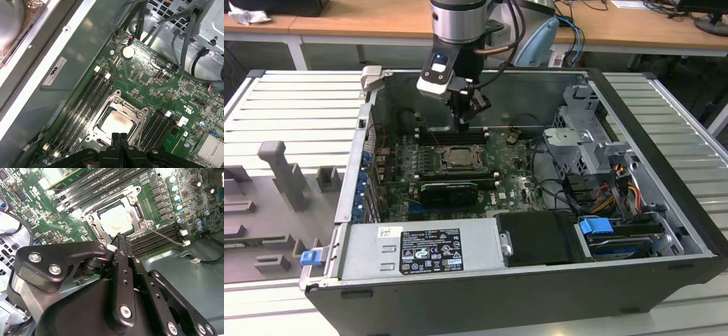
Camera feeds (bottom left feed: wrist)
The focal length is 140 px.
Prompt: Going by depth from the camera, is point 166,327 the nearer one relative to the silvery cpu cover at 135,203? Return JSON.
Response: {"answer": true}

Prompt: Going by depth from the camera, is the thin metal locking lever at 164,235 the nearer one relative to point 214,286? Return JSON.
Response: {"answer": false}

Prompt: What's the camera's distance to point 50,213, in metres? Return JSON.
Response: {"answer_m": 0.218}

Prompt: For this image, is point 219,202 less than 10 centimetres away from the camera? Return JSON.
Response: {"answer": false}

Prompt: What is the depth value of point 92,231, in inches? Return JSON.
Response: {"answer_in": 9.1}

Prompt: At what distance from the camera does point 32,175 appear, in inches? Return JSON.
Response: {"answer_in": 7.5}

